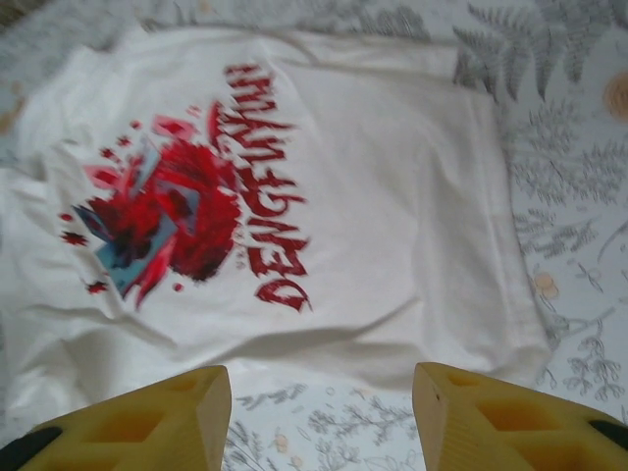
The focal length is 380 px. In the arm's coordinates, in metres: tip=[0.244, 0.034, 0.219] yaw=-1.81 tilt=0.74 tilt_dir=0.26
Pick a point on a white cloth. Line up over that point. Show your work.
White cloth: pixel (301, 216)
Spot straight below the gripper: (432, 332)
Error right in the image ≈ -0.103 m
Error up in the image ≈ 0.098 m
Image right, in the arm's axes = (cos(yaw), sin(yaw)) = (cos(-1.81), sin(-1.81)) = (-0.237, -0.972)
Image up, in the arm's axes = (-sin(yaw), cos(yaw)) = (0.972, -0.237)
Move = error right × image right + error up × image up = -0.103 × (-0.237, -0.972) + 0.098 × (0.972, -0.237) = (0.120, 0.077) m
Target = tip + move = (0.244, 0.034) + (0.120, 0.077) = (0.364, 0.111) m
Distance to move = √(0.120² + 0.077²) = 0.143 m
Lined up before moving (within 0.02 m)? 0.143 ≥ 0.02, so no
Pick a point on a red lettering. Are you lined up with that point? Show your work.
Red lettering: pixel (267, 293)
Spot straight below the gripper: (432, 332)
Error right in the image ≈ -0.139 m
Error up in the image ≈ 0.032 m
Image right, in the arm's axes = (cos(yaw), sin(yaw)) = (cos(-1.81), sin(-1.81)) = (-0.237, -0.972)
Image up, in the arm's axes = (-sin(yaw), cos(yaw)) = (0.972, -0.237)
Move = error right × image right + error up × image up = -0.139 × (-0.237, -0.972) + 0.032 × (0.972, -0.237) = (0.064, 0.128) m
Target = tip + move = (0.244, 0.034) + (0.064, 0.128) = (0.308, 0.162) m
Distance to move = √(0.064² + 0.128²) = 0.143 m
Lined up (within 0.02 m)? 0.143 ≥ 0.02, so no
